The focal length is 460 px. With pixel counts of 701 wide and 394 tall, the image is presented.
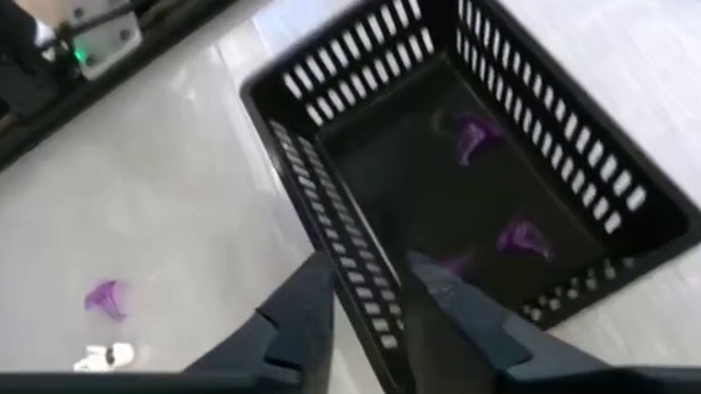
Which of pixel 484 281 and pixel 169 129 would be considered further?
pixel 169 129

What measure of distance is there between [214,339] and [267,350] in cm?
19.6

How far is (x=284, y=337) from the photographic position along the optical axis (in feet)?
0.219

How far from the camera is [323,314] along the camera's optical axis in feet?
0.248

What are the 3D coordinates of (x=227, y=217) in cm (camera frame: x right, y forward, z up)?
(-7.0, 26.4, -1.2)

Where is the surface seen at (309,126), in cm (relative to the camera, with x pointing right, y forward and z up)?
(-2.2, 24.7, 3.7)

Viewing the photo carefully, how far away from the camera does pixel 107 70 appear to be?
1.057ft

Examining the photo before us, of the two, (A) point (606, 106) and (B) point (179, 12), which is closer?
(A) point (606, 106)

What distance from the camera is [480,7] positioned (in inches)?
7.79

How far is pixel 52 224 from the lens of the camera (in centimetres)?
30.8

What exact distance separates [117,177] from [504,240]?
0.797 ft

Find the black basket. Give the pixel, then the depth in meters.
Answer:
[350, 254], 0.196 meters

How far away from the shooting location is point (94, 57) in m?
0.322

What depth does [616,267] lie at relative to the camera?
0.159 m

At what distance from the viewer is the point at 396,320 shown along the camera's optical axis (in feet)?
0.611

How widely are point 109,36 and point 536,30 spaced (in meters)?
0.278

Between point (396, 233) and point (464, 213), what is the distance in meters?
0.033

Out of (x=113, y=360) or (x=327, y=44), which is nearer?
(x=327, y=44)
